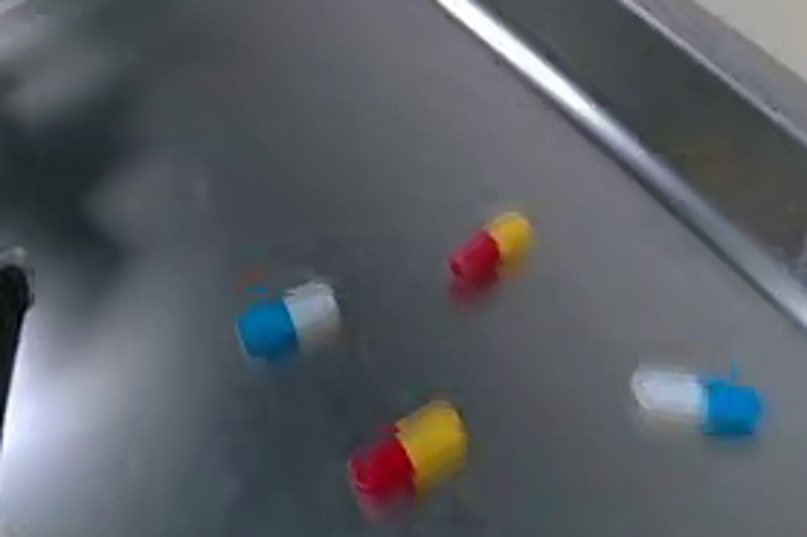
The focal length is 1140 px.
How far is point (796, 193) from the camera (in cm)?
22.0
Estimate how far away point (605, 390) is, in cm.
21.2
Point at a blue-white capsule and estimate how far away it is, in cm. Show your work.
Pixel: (715, 404)
Opposite edges: (634, 387), (758, 418)
Size in the image = sqrt((758 - 634)^2 + (418 - 387)^2) = 128 px
Real size ≈ 2.2 cm
Distance = focal length * real size / size in the image = 1140 * 2.2 / 128 = 19.6 cm
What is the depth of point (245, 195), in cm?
25.2
